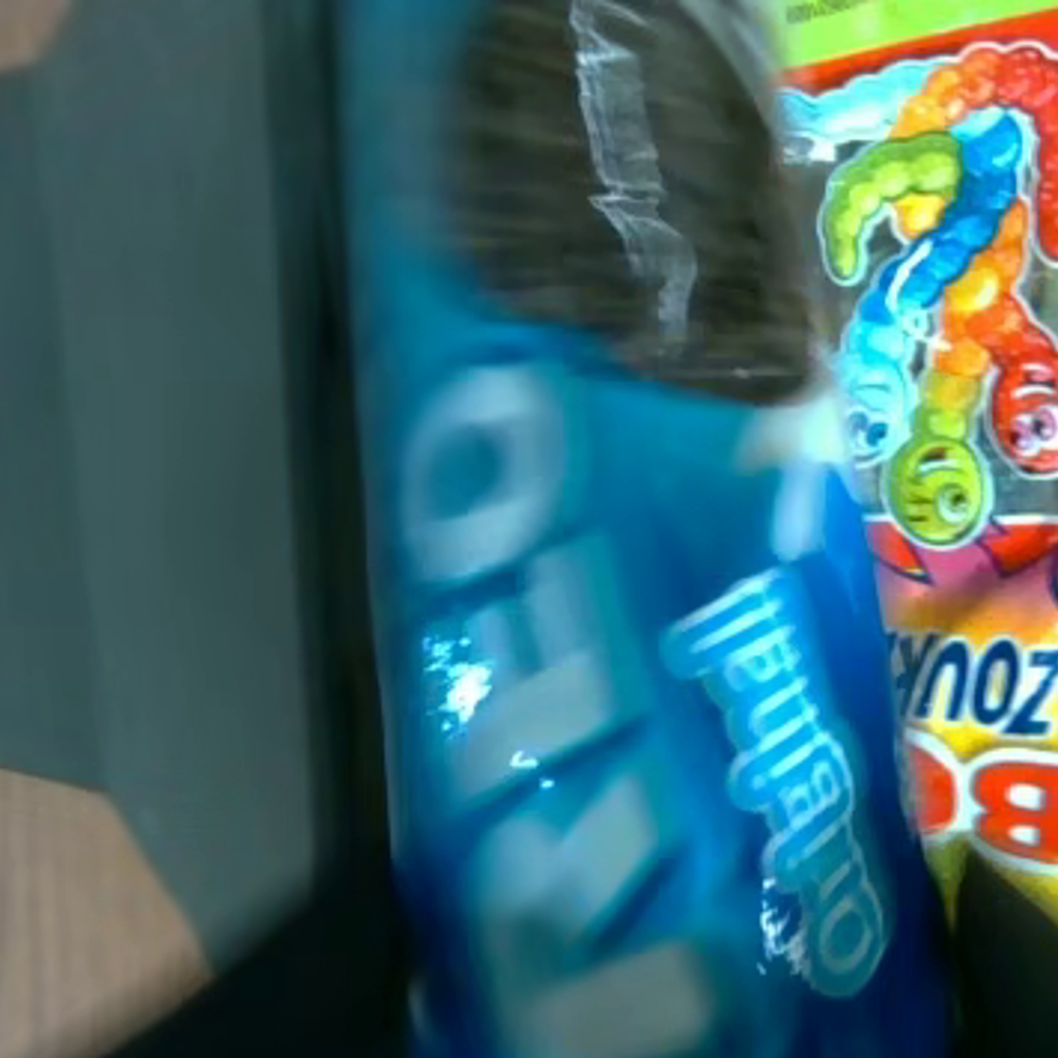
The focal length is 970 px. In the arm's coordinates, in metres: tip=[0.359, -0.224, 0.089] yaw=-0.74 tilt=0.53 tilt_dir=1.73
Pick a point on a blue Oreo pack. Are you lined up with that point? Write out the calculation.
Blue Oreo pack: pixel (669, 892)
Going straight down, the gripper lands at: (655, 882)
Error right in the picture: about 0.010 m
Error up in the picture: about 0.011 m
Picture right, in the arm's axes = (cos(yaw), sin(yaw)) = (cos(-0.74), sin(-0.74)) = (0.738, -0.674)
Picture up, in the arm's axes = (-sin(yaw), cos(yaw)) = (0.674, 0.738)
Move = error right * picture right + error up * picture up = 0.010 * (0.738, -0.674) + 0.011 * (0.674, 0.738) = (0.015, 0.001) m
Target = tip + move = (0.359, -0.224) + (0.015, 0.001) = (0.374, -0.223) m
Length of the move = sqrt(0.015^2 + 0.001^2) = 0.015 m
Lined up (within 0.02 m)? 0.015 < 0.02, so yes
